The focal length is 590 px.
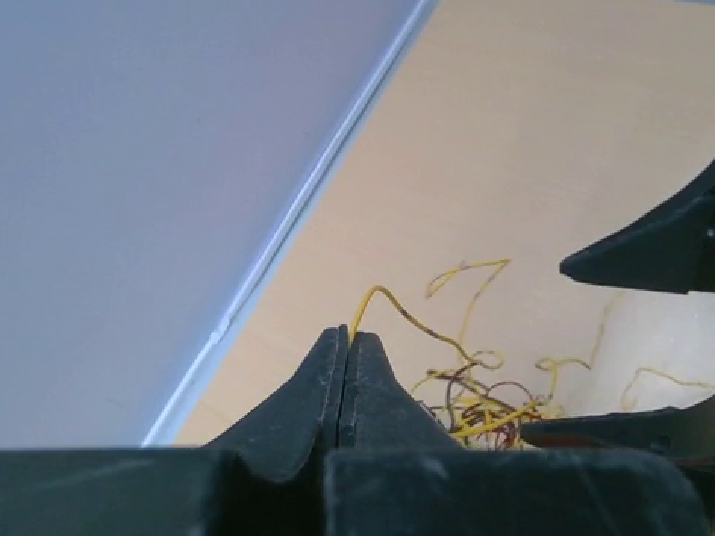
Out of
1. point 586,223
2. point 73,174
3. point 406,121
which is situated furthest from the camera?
point 406,121

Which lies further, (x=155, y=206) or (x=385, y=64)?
(x=385, y=64)

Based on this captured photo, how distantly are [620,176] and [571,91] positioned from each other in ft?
0.377

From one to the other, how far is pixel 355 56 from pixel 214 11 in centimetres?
20.6

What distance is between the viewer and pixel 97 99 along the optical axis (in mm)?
494

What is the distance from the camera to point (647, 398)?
0.464 m

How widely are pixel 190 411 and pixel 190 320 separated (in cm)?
10.1

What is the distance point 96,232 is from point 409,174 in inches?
12.67

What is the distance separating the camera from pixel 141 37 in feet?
1.648

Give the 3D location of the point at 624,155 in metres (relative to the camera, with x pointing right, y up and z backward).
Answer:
(0.253, 0.107, -0.552)

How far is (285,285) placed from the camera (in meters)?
0.669

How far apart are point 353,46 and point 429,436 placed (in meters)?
0.681

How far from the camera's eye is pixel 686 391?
45.4 centimetres

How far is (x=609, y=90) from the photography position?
58.5cm

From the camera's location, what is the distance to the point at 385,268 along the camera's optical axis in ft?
2.032

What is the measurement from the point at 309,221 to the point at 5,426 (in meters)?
0.361

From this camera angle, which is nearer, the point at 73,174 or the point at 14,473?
the point at 14,473

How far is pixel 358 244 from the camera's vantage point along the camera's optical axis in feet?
2.122

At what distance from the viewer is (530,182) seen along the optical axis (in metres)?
0.584

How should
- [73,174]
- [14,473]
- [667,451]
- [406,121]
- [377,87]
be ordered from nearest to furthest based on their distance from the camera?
[14,473]
[667,451]
[73,174]
[406,121]
[377,87]

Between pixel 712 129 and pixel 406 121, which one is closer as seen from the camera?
pixel 712 129

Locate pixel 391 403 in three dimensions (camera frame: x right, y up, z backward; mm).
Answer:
(5, -22, -94)

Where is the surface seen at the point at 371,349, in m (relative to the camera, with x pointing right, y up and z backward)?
(0.003, -0.017, -0.125)
